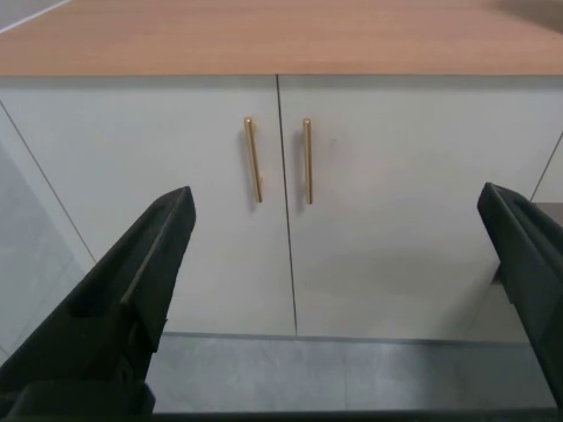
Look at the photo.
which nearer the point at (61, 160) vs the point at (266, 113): The point at (266, 113)
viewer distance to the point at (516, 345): 91 cm
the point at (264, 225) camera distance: 64 cm
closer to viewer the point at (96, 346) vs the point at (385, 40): The point at (96, 346)
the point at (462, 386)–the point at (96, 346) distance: 99 cm
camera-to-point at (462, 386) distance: 86 cm
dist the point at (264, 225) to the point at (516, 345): 74 cm
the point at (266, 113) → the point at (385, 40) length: 18 cm
